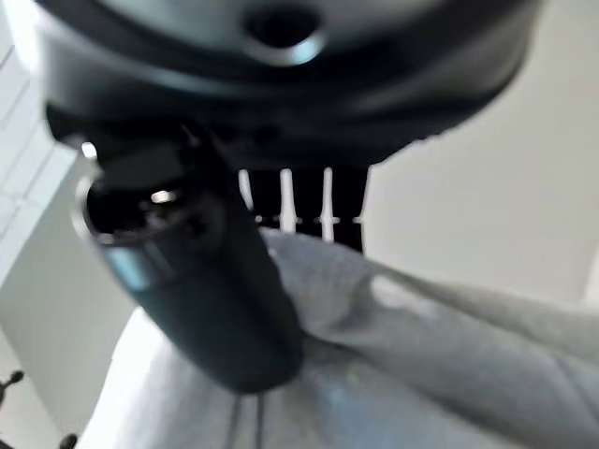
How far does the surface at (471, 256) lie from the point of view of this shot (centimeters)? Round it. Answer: The z-distance from the camera to the surface at (471, 256) is 56 cm.
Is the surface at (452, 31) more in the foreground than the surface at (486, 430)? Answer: yes
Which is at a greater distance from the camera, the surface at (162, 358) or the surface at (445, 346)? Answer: In terms of distance to the camera, between the surface at (162, 358) and the surface at (445, 346) the larger belongs to the surface at (162, 358).
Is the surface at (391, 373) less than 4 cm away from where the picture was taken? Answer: no
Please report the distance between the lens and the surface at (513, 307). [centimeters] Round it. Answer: The depth of the surface at (513, 307) is 7 cm.
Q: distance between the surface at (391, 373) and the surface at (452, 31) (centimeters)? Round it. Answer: Taking depth into account, the surface at (391, 373) and the surface at (452, 31) are 8 cm apart.
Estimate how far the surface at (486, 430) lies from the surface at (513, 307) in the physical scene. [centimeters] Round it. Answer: The 3D distance between the surface at (513, 307) and the surface at (486, 430) comes to 3 cm.
